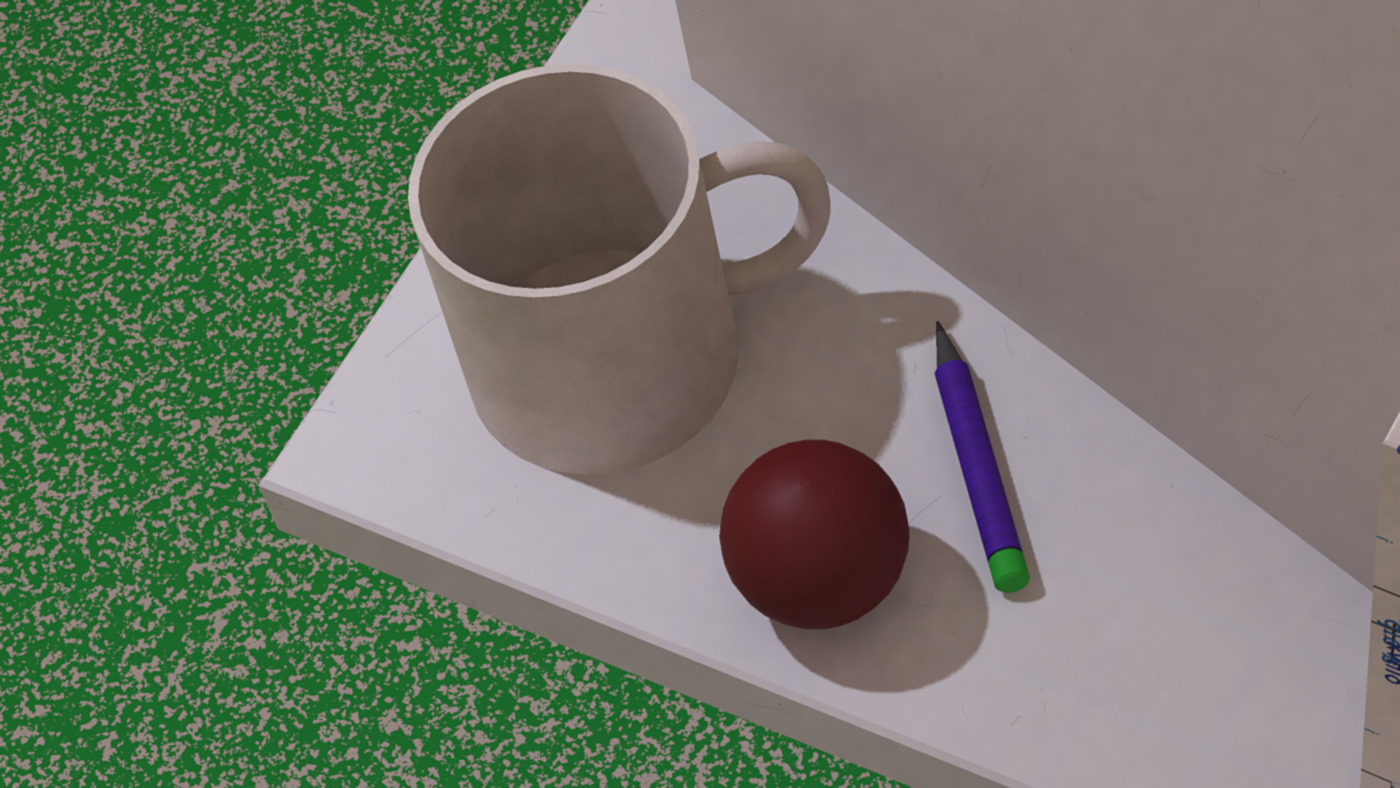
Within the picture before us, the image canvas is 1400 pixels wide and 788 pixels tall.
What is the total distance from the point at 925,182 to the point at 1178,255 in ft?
0.392

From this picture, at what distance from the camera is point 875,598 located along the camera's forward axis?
954mm

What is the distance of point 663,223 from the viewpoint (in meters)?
1.042

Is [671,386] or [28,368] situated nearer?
[671,386]

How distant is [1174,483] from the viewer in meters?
0.992

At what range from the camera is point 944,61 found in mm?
952

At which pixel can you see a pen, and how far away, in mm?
(979, 468), 992 mm

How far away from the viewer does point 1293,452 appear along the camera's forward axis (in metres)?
0.943

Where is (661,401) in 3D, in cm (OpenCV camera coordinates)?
(-1.2, 0.2, 100.1)

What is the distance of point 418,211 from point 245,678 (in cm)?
88.2

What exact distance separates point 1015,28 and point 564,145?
0.174 m

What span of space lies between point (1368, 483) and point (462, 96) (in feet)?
3.850

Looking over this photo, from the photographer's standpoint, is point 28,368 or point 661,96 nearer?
point 661,96

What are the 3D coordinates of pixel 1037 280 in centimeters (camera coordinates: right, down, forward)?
(10.2, -3.4, 100.0)

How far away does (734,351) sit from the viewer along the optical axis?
1033mm

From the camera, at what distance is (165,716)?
5.917ft

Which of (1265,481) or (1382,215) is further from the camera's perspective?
(1265,481)

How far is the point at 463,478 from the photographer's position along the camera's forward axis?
102.8 centimetres
